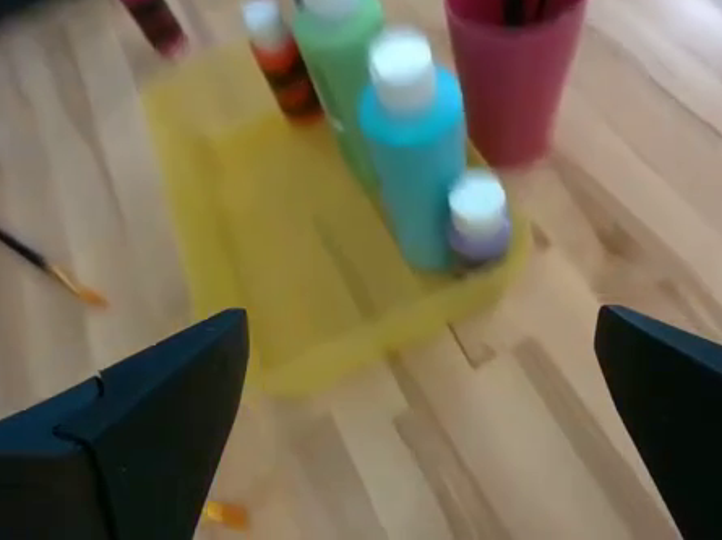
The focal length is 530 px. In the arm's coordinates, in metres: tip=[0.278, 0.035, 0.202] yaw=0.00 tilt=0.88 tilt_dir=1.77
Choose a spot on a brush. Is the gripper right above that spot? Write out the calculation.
Brush: pixel (91, 297)
Spot straight below the gripper: (495, 455)
Error right in the picture ≈ -0.281 m
Error up in the picture ≈ 0.111 m
Picture right, in the arm's axes = (cos(yaw), sin(yaw)) = (cos(0.00), sin(0.00)) = (1.000, 0.000)
Picture up, in the arm's axes = (-sin(yaw), cos(yaw)) = (0.000, 1.000)
Move = error right × picture right + error up × picture up = -0.281 × (1.000, 0.000) + 0.111 × (0.000, 1.000) = (-0.281, 0.111) m
New position = tip + move = (0.278, 0.035) + (-0.281, 0.111) = (-0.003, 0.146) m
Distance to move = √((-0.281)² + 0.111²) = 0.302 m
Lined up (within 0.02 m)? 0.302 ≥ 0.02, so no
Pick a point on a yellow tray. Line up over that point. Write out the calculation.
Yellow tray: pixel (289, 255)
Spot straight below the gripper: (495, 455)
Error right in the picture ≈ -0.132 m
Error up in the picture ≈ 0.135 m
Picture right, in the arm's axes = (cos(yaw), sin(yaw)) = (cos(0.00), sin(0.00)) = (1.000, 0.000)
Picture up, in the arm's axes = (-sin(yaw), cos(yaw)) = (0.000, 1.000)
Move = error right × picture right + error up × picture up = -0.132 × (1.000, 0.000) + 0.135 × (0.000, 1.000) = (-0.132, 0.135) m
New position = tip + move = (0.278, 0.035) + (-0.132, 0.135) = (0.146, 0.170) m
Distance to move = √((-0.132)² + 0.135²) = 0.189 m
Lined up before the move (within 0.02 m)? 0.189 ≥ 0.02, so no
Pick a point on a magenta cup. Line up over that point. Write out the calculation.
Magenta cup: pixel (513, 60)
Spot straight below the gripper: (495, 455)
Error right in the picture ≈ 0.031 m
Error up in the picture ≈ 0.181 m
Picture right, in the arm's axes = (cos(yaw), sin(yaw)) = (cos(0.00), sin(0.00)) = (1.000, 0.000)
Picture up, in the arm's axes = (-sin(yaw), cos(yaw)) = (0.000, 1.000)
Move = error right × picture right + error up × picture up = 0.031 × (1.000, 0.000) + 0.181 × (0.000, 1.000) = (0.031, 0.181) m
New position = tip + move = (0.278, 0.035) + (0.031, 0.181) = (0.309, 0.216) m
Distance to move = √(0.031² + 0.181²) = 0.184 m
Lined up before the move (within 0.02 m)? 0.184 ≥ 0.02, so no
